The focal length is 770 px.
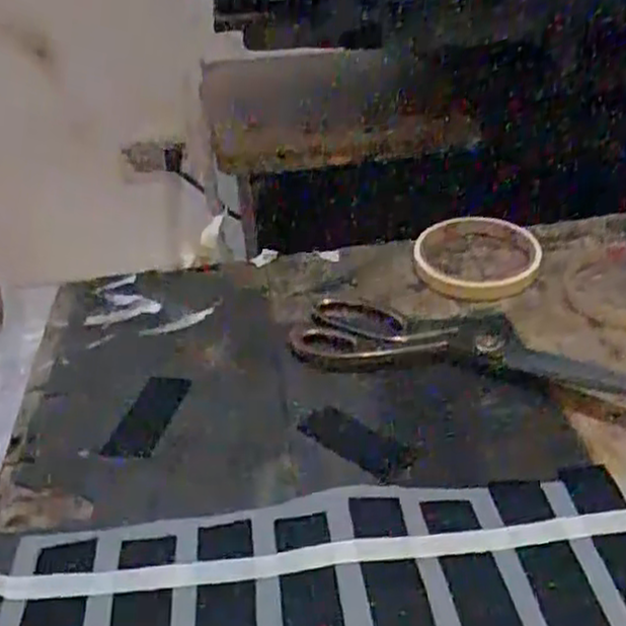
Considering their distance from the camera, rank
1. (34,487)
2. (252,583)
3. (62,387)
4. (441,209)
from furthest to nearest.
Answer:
(441,209) > (62,387) > (34,487) > (252,583)

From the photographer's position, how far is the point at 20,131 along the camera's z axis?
3.206 ft

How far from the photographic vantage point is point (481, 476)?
388 millimetres

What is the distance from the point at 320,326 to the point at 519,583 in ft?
0.688

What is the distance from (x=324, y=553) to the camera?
346 mm

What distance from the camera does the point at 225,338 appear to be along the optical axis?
492mm

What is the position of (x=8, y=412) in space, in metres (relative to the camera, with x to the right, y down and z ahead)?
(-0.426, 0.140, 1.079)

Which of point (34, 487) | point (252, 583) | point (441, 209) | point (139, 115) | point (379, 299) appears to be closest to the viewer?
point (252, 583)

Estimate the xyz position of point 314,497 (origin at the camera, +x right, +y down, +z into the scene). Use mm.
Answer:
(1, 91, 378)

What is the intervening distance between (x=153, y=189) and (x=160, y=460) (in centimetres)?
71.9

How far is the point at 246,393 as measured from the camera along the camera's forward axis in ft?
1.475

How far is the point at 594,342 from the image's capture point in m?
0.477

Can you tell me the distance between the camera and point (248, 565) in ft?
1.134

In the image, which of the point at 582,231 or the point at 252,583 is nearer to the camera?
the point at 252,583

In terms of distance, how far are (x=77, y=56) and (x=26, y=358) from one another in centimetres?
42.7

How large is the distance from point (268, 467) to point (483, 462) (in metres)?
0.111

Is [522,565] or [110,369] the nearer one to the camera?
[522,565]

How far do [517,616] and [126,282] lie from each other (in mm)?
350

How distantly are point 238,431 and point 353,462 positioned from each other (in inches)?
2.67

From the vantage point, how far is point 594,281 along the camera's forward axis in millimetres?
524

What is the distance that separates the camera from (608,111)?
1.711 feet

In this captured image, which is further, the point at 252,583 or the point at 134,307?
the point at 134,307

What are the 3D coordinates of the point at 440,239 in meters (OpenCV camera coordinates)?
(0.095, -0.055, 0.571)
